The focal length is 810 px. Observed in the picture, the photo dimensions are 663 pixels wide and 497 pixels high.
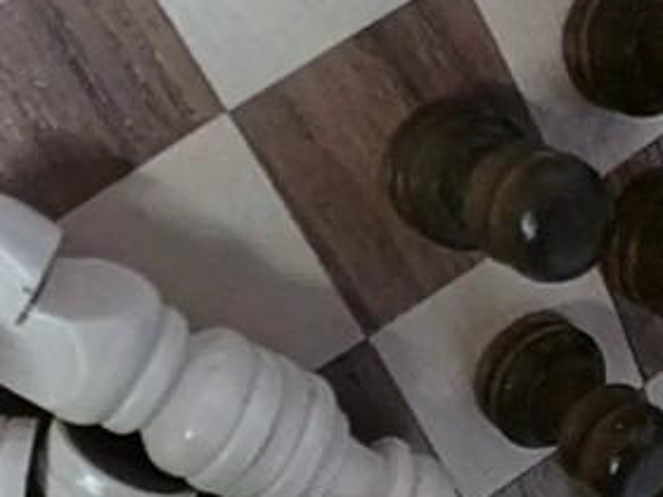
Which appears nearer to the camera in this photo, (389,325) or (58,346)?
(58,346)

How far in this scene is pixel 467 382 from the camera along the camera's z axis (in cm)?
9.9

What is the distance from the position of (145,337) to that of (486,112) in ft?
0.14

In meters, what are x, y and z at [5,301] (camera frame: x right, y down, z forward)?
(-0.029, 0.005, 0.067)

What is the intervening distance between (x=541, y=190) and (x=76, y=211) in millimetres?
46

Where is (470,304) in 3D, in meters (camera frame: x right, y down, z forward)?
(0.016, 0.007, 0.096)

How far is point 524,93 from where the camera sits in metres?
0.09

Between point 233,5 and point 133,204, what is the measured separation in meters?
0.02

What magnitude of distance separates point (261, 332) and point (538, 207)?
0.04 m

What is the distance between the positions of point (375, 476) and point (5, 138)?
0.173ft

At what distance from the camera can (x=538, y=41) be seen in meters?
0.09

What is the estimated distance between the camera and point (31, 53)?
75 mm

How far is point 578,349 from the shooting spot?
91 mm

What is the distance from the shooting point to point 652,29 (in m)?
0.08

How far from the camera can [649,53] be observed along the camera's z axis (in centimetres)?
7.8

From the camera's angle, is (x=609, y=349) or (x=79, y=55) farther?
(x=609, y=349)

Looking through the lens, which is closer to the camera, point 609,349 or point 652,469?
point 652,469

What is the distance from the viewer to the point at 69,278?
7.1 centimetres

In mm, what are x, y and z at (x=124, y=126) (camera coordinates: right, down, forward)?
(-21, -12, 80)

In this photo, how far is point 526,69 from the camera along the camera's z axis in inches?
3.54
